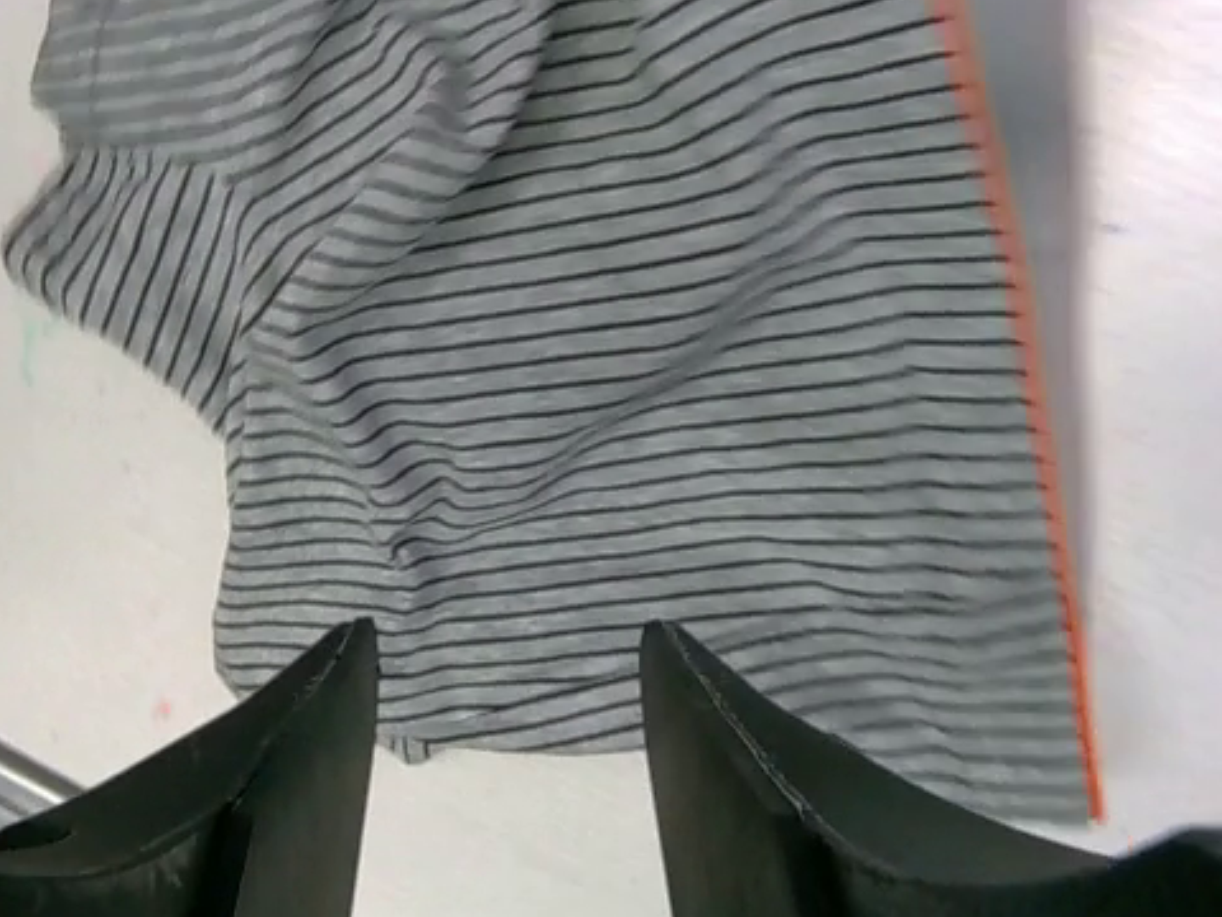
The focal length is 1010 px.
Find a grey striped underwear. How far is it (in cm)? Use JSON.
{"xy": [523, 166], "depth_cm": 23.1}
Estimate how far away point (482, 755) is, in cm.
29.7
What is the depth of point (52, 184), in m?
0.271
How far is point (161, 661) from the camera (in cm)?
32.0
